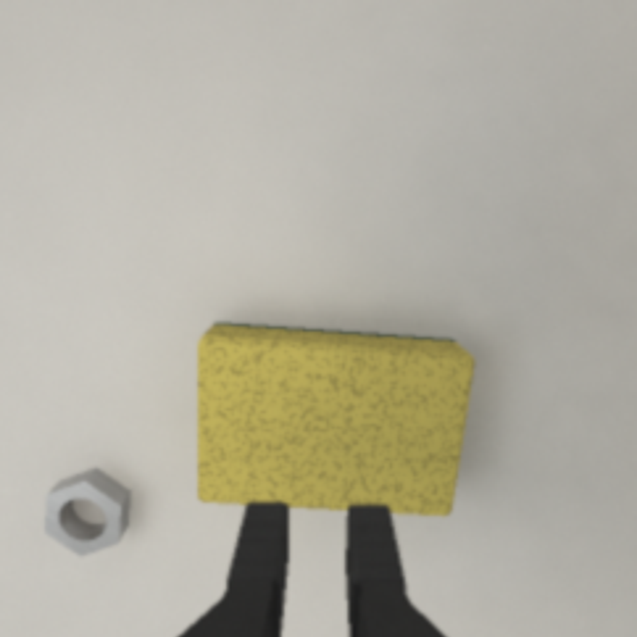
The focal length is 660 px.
The depth of the nut at [80, 527] is 28.9 centimeters.
The sponge at [330, 417] has a depth from the camera of 25.3 centimeters.
Relative to the camera, the spot at pixel [285, 443] sits at a depth of 25.5 centimeters.
